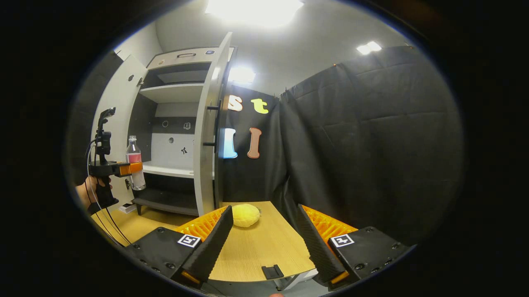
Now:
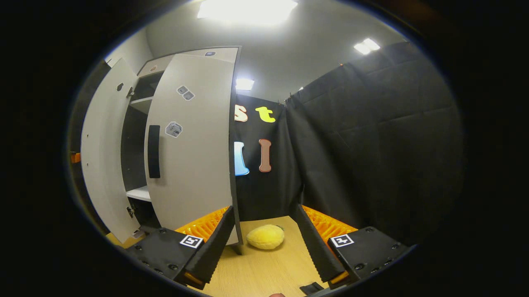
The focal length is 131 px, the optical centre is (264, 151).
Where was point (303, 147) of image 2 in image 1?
[291, 139]
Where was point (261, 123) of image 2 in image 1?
[254, 113]
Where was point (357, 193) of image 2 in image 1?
[335, 186]
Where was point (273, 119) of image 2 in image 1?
[267, 111]
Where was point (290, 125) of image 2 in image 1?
[282, 117]
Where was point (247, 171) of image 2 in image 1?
[235, 155]
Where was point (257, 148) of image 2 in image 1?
[247, 135]
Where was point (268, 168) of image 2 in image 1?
[256, 155]
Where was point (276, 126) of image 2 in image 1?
[269, 118]
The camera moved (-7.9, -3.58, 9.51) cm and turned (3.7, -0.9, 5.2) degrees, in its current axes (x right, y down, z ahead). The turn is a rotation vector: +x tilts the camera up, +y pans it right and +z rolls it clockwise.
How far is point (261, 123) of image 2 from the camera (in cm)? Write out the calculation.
In image 1: (254, 113)
Lens distortion: too large to triangulate
Depth by eye ≈ 110.5 cm
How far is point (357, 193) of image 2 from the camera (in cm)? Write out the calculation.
In image 1: (335, 186)
Lens distortion: too large to triangulate
Depth by eye ≈ 64.5 cm
